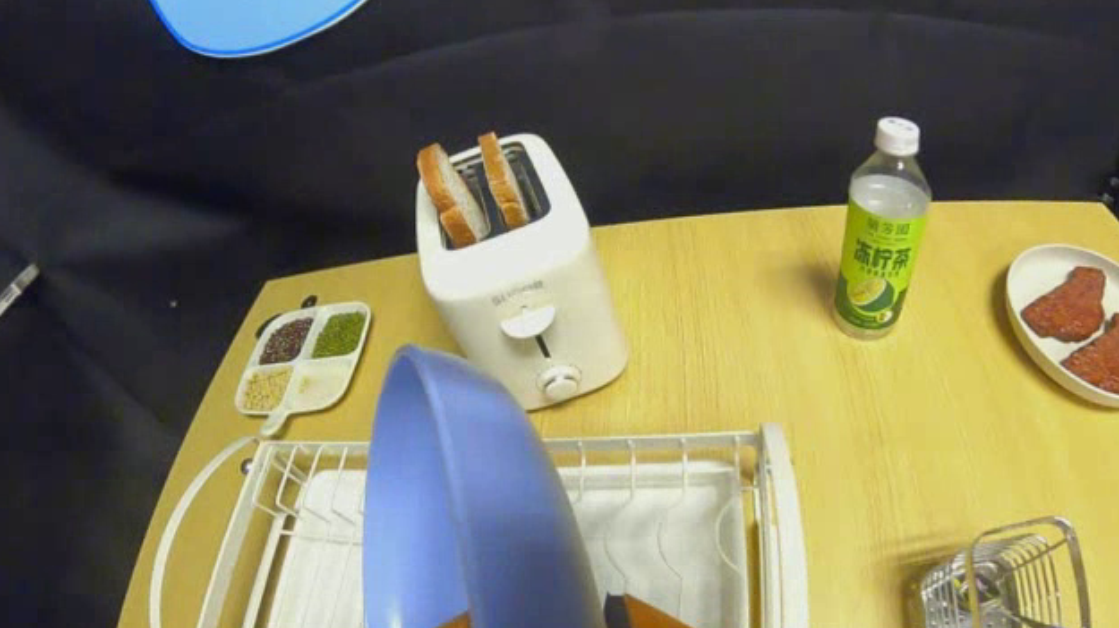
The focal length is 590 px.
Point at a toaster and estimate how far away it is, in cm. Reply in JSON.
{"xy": [518, 280], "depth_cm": 36.5}
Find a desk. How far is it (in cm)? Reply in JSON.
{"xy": [948, 421], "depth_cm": 38.4}
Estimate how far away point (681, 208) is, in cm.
65.0
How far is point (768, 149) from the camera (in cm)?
58.0
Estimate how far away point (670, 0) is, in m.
0.439
